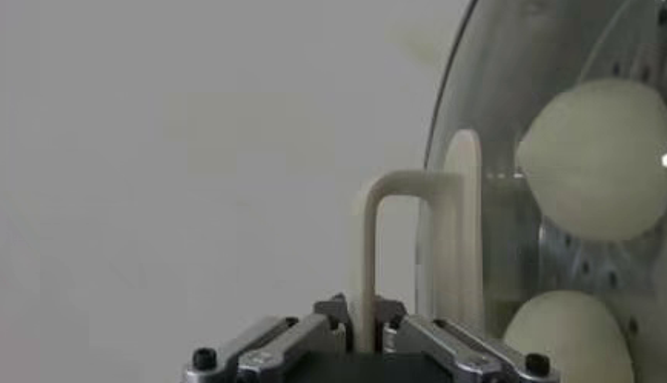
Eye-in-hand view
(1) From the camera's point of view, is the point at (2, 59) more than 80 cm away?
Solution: No.
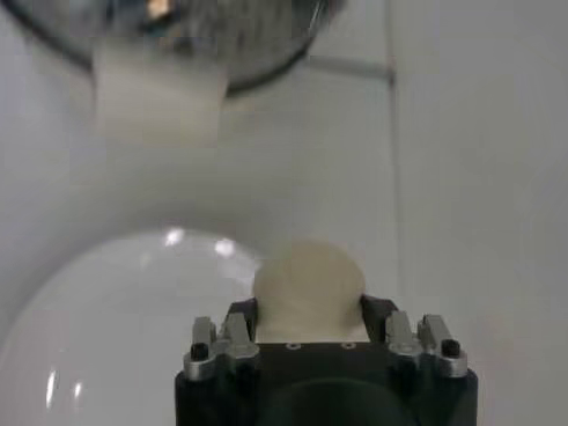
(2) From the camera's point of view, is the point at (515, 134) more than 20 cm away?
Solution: Yes.
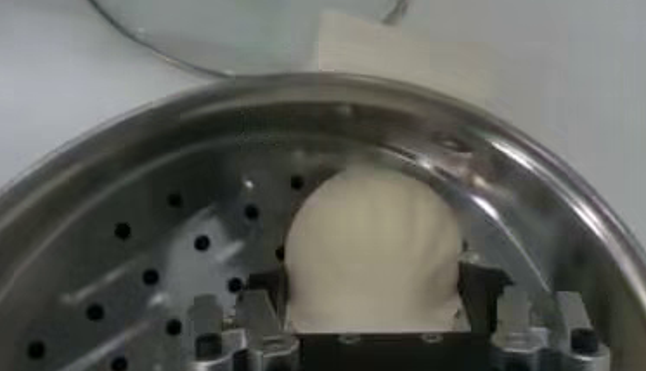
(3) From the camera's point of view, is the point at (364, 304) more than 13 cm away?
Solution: Yes.
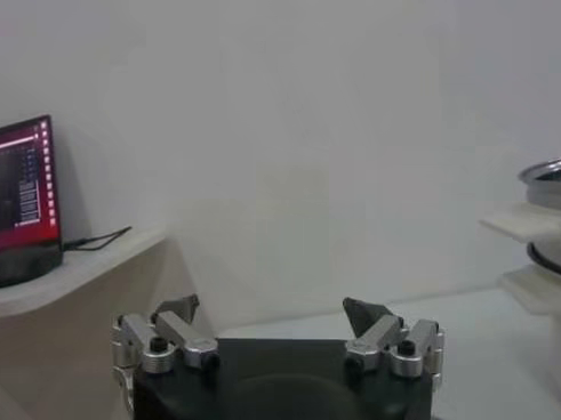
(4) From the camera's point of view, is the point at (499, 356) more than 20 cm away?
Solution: Yes.
